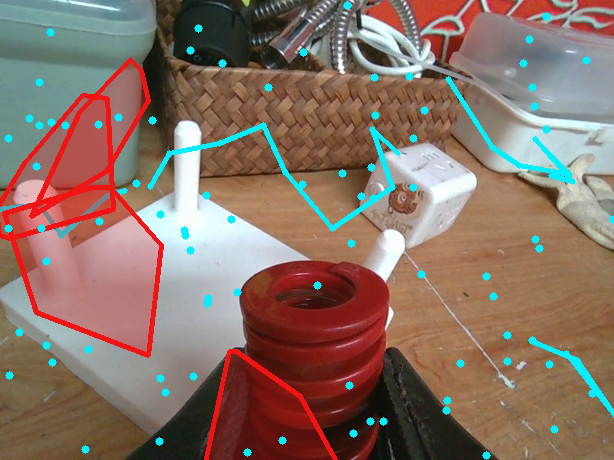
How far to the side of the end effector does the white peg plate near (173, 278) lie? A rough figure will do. left: 75 millimeters
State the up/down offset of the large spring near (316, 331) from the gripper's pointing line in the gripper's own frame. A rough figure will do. up: 28 millimeters
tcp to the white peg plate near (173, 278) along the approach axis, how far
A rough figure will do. 94 millimeters
